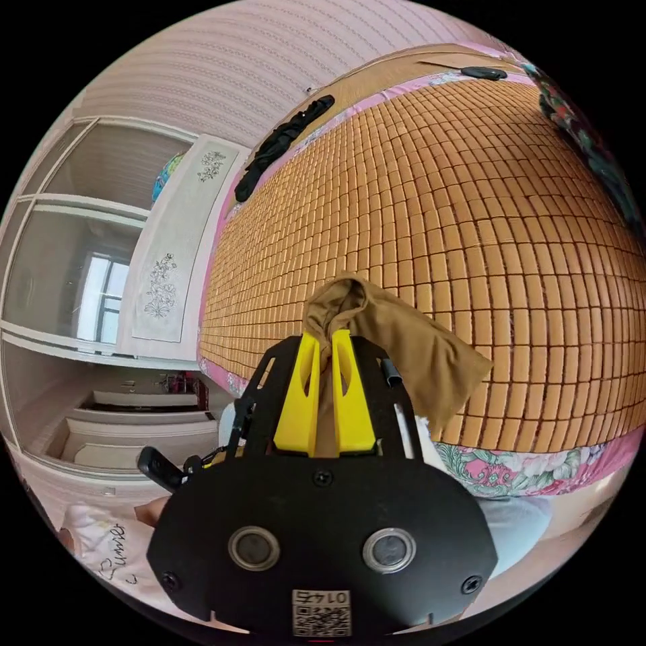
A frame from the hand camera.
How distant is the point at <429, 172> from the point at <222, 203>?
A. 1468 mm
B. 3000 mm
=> A
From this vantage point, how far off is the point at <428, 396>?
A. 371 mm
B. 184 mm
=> B
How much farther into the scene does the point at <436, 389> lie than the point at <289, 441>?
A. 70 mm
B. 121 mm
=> B
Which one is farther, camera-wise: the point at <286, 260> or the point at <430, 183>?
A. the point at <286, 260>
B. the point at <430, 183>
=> A
